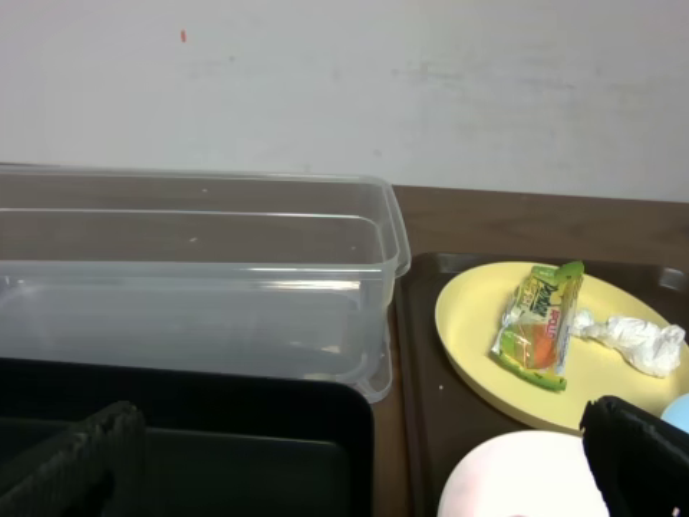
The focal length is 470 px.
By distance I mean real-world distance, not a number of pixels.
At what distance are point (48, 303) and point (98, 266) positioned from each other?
48 mm

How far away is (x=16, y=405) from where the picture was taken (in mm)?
283

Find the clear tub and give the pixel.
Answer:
(145, 259)

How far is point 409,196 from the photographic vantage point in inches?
23.30

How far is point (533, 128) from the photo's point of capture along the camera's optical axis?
1.891 ft

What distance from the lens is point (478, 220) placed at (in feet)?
1.773

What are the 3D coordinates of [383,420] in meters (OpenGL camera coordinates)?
(0.025, -0.102, -0.294)

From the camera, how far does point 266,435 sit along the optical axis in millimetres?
280

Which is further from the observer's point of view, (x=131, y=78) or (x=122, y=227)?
(x=131, y=78)

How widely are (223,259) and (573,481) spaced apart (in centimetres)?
30.2

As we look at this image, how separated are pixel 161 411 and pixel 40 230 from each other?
0.688 feet

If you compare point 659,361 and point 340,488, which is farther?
point 659,361

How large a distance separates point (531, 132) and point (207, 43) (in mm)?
406

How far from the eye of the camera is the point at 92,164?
2.068 feet

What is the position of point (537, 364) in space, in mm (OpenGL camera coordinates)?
(139, -76, -329)

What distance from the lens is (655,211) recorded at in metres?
0.587

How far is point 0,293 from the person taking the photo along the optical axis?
269 millimetres
